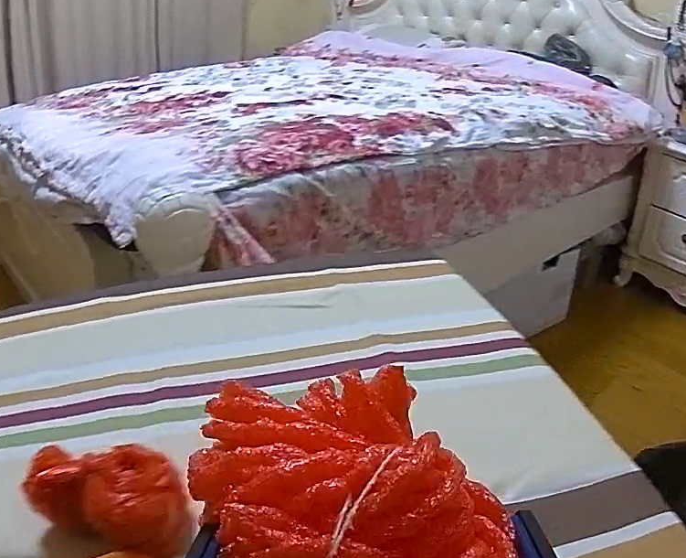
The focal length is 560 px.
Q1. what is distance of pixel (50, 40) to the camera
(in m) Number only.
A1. 2.38

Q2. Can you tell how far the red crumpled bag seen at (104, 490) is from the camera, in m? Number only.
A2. 0.19

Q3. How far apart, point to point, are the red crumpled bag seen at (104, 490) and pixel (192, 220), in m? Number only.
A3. 0.45

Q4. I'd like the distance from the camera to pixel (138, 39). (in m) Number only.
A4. 2.73

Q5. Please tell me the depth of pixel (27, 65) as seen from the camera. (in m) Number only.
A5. 2.32

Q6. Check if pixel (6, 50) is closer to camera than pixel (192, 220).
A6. no

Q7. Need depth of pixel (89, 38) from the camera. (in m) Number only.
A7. 2.53

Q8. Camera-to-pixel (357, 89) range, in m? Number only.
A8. 1.40

